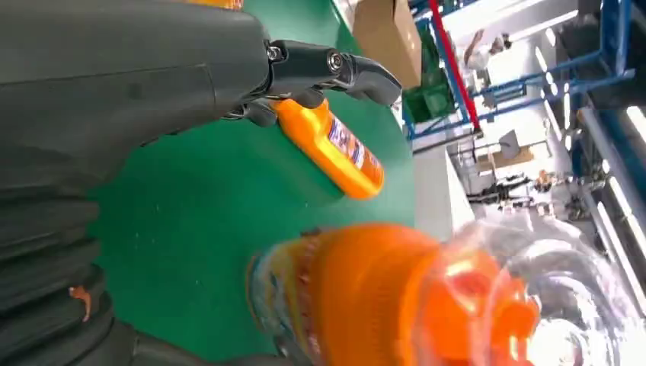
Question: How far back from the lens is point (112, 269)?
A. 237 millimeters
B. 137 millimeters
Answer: A

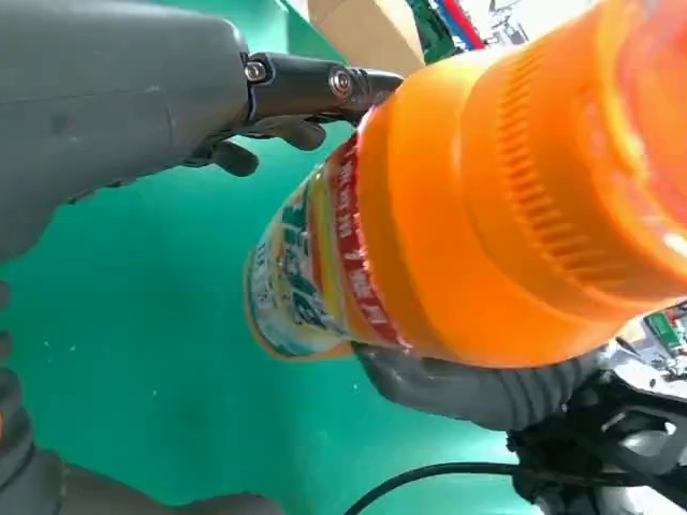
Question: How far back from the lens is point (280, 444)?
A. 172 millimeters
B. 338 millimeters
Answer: B

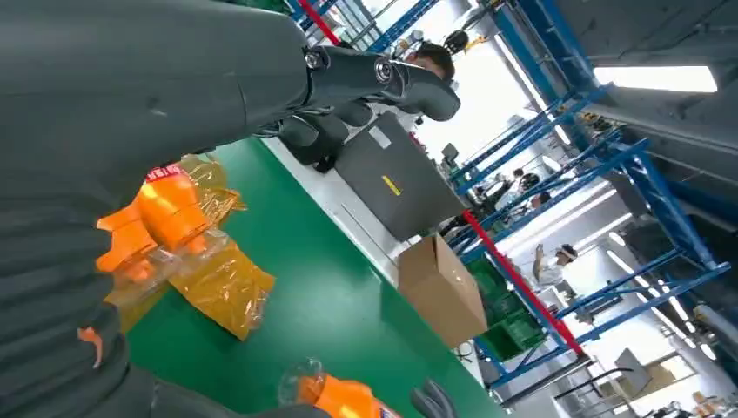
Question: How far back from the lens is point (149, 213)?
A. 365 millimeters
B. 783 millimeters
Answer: A

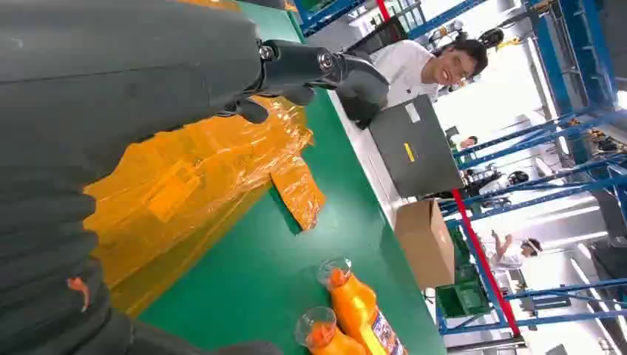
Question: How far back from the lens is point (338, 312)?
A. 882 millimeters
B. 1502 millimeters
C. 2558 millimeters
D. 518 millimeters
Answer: D

